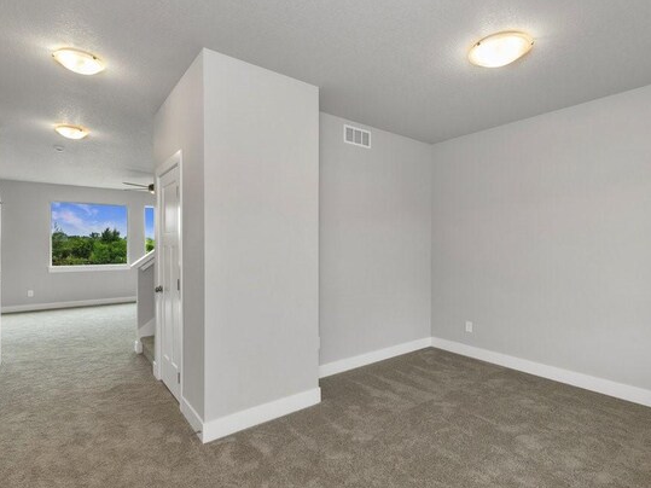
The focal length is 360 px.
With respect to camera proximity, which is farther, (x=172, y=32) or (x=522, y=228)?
(x=522, y=228)

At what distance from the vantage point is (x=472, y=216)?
4340mm

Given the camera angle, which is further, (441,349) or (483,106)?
(441,349)

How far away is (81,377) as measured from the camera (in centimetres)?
389

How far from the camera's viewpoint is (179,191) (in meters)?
3.02

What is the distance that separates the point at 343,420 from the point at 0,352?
4.36m

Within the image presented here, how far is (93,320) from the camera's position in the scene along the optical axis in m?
6.80

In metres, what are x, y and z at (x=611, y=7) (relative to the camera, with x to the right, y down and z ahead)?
(1.66, -1.37, 2.01)

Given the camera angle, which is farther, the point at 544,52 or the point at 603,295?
the point at 603,295

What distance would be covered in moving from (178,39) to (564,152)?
11.7 feet

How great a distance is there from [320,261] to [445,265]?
1.83 meters

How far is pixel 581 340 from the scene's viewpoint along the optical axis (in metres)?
3.36

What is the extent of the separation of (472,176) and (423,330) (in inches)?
81.8

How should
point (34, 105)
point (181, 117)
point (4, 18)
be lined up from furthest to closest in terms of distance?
point (34, 105)
point (181, 117)
point (4, 18)

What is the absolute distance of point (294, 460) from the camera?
90.1 inches

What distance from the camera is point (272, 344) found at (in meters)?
2.88

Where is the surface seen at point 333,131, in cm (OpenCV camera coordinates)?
(10, -123, 392)

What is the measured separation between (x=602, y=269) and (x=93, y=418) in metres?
4.58

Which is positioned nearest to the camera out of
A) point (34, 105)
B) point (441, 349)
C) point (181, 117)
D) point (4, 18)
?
point (4, 18)

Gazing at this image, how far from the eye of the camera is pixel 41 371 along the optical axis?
409 centimetres

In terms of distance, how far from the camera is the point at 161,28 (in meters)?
2.35

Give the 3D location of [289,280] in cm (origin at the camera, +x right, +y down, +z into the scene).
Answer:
(-29, 30, 298)

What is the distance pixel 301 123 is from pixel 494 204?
97.9 inches
